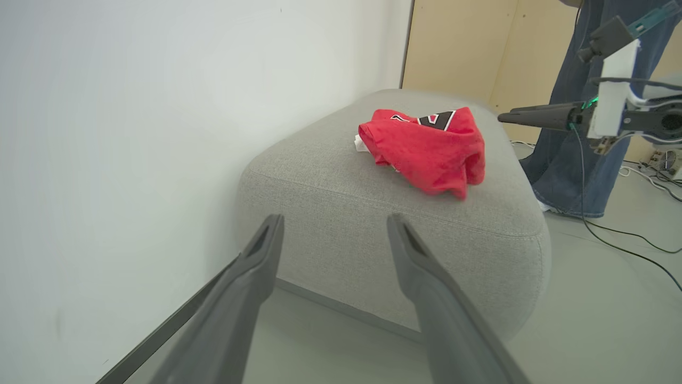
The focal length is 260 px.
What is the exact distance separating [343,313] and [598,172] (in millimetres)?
932

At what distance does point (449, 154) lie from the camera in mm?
333

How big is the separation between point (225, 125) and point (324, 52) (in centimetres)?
39.9

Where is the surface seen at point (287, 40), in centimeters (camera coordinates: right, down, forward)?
(-11.8, -33.3, 58.5)

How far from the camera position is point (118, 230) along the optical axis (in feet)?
1.214

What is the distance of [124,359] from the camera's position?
41.9 cm

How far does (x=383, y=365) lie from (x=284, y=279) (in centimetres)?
24.5

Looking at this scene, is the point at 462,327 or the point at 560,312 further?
the point at 560,312

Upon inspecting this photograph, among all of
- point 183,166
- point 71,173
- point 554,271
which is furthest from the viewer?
point 554,271

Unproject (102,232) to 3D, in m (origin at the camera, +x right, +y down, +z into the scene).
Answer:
(-0.331, 0.064, 0.350)

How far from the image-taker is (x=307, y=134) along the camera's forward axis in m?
0.583

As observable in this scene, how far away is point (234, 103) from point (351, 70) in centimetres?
56.3

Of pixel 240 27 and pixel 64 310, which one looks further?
pixel 240 27

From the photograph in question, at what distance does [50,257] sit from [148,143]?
0.186 metres

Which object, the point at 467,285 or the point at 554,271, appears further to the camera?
the point at 554,271

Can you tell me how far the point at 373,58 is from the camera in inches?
43.84

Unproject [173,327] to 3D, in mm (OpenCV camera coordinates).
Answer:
(-326, 275, 498)

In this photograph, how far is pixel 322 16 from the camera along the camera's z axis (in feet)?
2.218

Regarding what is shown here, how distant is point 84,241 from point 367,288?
0.403 metres

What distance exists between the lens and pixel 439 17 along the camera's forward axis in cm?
140.0

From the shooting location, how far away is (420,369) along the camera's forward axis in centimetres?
47.9

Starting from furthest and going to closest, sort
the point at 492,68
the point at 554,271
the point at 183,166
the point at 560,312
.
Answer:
the point at 492,68 → the point at 554,271 → the point at 560,312 → the point at 183,166

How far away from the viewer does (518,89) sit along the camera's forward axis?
1433 mm
